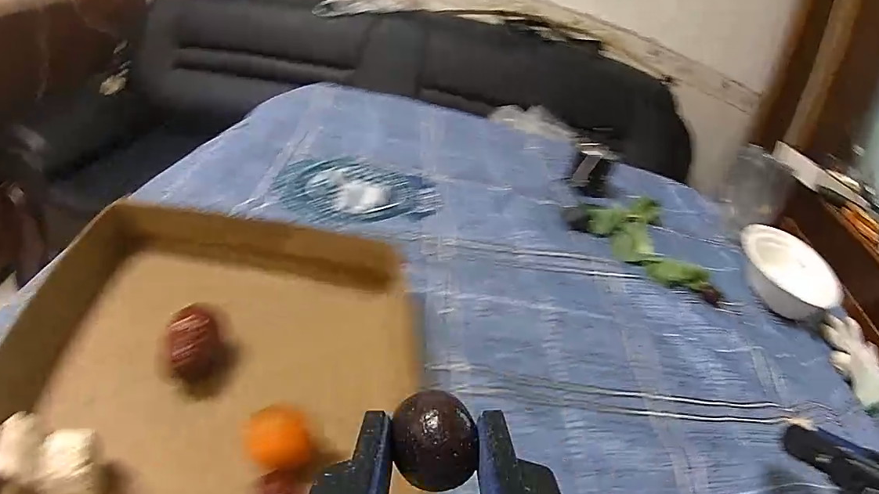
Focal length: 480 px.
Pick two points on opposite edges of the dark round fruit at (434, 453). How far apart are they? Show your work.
Actual size ≈ 2.6 cm
Edge pixels: (434, 390), (434, 492)
Size in the image = 492 − 390 = 102 px
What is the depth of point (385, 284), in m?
0.32
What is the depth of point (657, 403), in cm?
31.0
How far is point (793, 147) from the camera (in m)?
1.06
